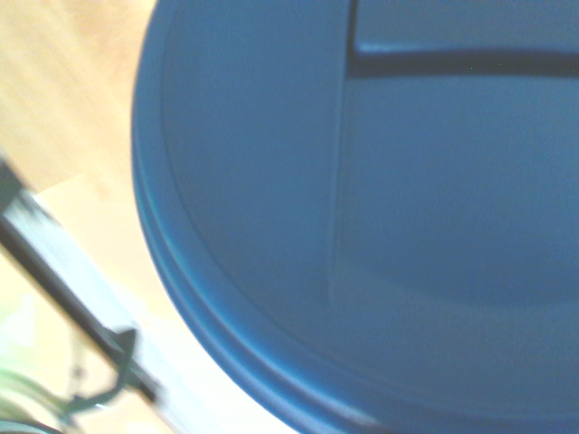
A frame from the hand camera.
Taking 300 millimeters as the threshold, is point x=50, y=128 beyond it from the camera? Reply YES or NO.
YES

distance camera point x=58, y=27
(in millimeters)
388

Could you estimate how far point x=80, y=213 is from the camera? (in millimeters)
450

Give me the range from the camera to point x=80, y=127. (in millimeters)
419

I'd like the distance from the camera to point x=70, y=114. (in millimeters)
414

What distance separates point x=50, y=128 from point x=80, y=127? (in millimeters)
23

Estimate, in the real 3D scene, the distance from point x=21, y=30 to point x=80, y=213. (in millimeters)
144

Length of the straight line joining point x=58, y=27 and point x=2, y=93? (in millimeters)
66

